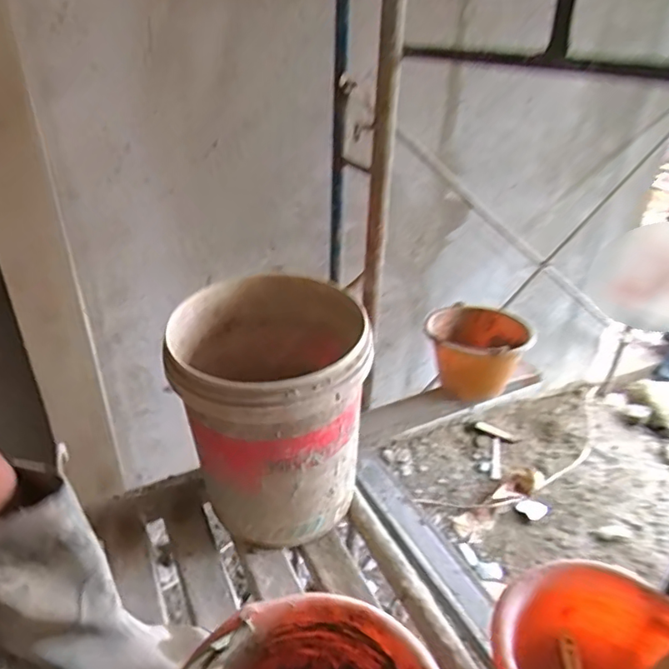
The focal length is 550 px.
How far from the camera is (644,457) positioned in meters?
2.448

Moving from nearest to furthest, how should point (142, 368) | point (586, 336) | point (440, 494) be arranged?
point (142, 368)
point (440, 494)
point (586, 336)

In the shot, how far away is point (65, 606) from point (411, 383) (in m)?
1.689

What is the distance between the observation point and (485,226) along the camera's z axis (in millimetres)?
1741

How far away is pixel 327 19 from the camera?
1413 mm

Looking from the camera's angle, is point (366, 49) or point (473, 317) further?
point (473, 317)

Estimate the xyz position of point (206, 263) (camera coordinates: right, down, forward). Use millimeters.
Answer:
(-358, -197, 1519)

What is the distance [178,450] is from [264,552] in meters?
1.095

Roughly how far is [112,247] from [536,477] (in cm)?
183.7

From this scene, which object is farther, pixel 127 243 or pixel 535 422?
pixel 535 422

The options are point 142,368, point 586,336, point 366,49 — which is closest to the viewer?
point 366,49

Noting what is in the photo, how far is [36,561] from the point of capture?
0.573 m

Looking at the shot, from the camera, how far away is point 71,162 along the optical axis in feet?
4.460

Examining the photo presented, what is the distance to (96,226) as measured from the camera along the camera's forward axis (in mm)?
1456

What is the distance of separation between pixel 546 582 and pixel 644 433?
213.8cm

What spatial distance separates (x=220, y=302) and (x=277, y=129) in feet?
2.936

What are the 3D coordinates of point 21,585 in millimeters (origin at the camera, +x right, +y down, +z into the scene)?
(-338, 270, 579)

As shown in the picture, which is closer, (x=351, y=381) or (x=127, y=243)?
(x=351, y=381)

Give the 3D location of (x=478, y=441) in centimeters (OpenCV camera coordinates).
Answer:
(64.6, 47.9, 245.0)

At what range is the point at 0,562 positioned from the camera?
0.556 metres

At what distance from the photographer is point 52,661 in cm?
62.6

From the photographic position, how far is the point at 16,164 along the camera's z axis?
1038 millimetres

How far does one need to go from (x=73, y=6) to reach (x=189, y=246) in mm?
592
